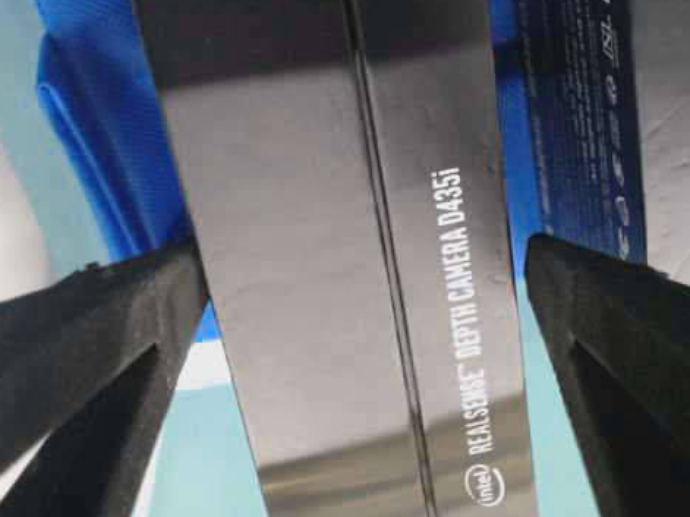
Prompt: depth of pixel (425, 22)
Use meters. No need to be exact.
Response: Close to 0.14 m.

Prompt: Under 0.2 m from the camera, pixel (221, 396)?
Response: no

